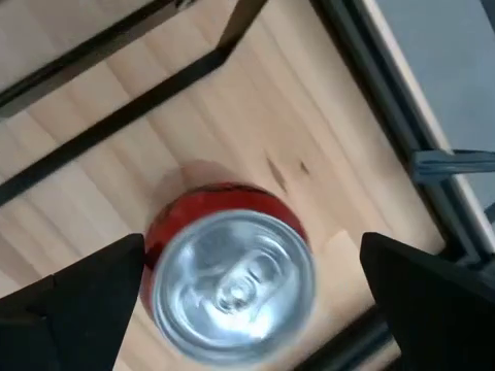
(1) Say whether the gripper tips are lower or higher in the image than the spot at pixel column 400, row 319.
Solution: Higher
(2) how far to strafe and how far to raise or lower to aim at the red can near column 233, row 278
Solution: Left: 8 mm and down: 11 mm
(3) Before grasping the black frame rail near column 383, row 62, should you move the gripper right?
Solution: Yes
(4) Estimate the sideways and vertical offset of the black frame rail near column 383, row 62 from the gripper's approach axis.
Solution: Right: 92 mm and up: 56 mm
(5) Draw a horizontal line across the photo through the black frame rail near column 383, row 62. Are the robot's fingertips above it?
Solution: No
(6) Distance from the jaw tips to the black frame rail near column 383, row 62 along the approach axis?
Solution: Roughly 138 mm
